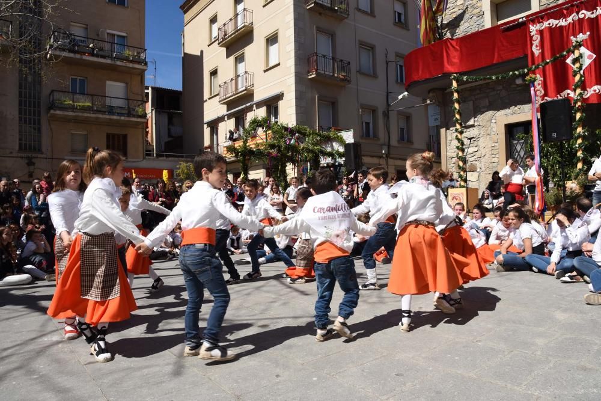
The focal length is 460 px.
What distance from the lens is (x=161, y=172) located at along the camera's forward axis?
3025cm

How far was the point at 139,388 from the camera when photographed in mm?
3412

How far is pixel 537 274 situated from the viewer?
7230mm

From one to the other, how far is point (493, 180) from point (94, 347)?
1288cm

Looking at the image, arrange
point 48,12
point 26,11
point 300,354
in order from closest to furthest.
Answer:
point 300,354 → point 48,12 → point 26,11

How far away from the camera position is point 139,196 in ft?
21.1

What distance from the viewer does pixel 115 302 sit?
4172 mm

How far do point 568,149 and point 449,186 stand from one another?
135 inches

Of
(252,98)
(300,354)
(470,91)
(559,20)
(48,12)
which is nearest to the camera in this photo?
(300,354)

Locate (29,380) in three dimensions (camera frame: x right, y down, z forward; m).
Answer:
(-2.18, 1.45, 3.69)

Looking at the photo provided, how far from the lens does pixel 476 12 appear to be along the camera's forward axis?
1580cm

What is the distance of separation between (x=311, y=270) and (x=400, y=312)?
2.47m

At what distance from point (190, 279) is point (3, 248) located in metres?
6.61

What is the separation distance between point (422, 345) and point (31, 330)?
4232 mm

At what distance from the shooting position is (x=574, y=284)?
6.32m

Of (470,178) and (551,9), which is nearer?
(551,9)

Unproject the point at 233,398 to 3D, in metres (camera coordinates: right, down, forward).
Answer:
(-0.46, 1.36, 3.15)

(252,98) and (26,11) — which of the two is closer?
(26,11)

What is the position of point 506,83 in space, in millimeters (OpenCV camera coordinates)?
(6711, -3810, 14883)

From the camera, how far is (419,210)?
16.2ft

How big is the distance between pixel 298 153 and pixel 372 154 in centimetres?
766

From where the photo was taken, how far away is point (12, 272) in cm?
872

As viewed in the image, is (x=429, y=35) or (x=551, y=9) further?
(x=429, y=35)
